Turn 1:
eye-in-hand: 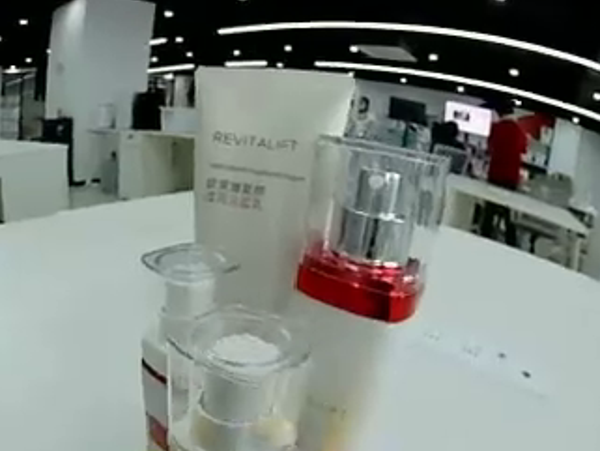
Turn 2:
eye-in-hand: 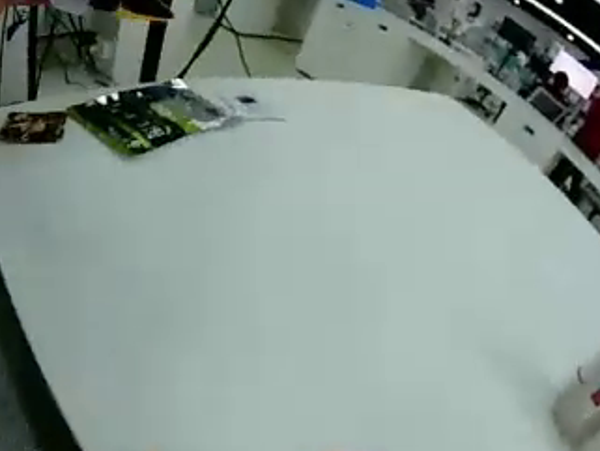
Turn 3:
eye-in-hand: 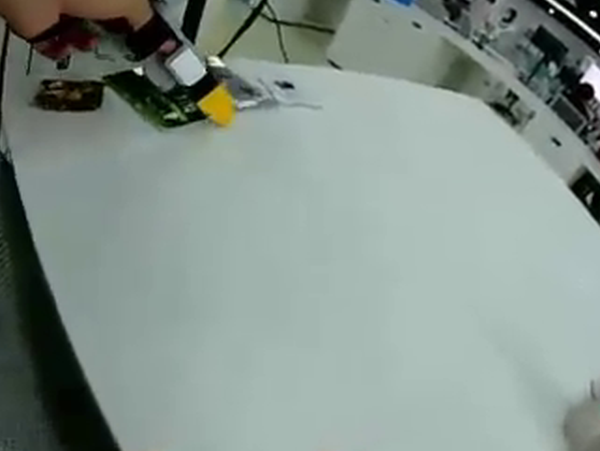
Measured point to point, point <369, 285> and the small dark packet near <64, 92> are 30.6 cm apart.
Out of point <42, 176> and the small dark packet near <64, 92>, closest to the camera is point <42, 176>.
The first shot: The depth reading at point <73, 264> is 40.6 cm.
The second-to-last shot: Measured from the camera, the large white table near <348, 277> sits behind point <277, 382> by 9.1 cm.
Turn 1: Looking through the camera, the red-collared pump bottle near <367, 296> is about 10.4 cm away.
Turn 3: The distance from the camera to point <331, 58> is 302.5 cm.
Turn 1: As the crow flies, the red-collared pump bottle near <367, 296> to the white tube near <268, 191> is 4.9 cm.
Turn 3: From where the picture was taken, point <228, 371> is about 19.6 cm away.
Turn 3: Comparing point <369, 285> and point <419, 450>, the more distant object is point <369, 285>.
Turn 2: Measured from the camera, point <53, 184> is 26.1 cm away.
